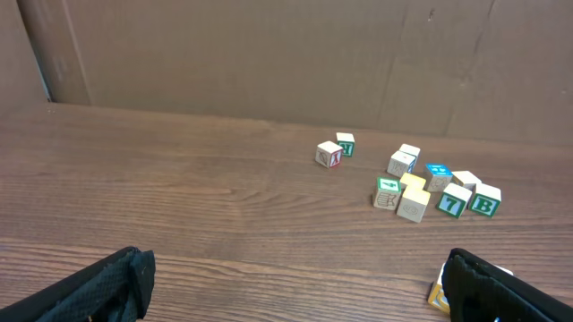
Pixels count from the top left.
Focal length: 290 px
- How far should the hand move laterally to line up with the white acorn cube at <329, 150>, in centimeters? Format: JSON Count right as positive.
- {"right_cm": 6.5}
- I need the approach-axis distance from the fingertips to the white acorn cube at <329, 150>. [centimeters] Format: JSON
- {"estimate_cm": 35.0}
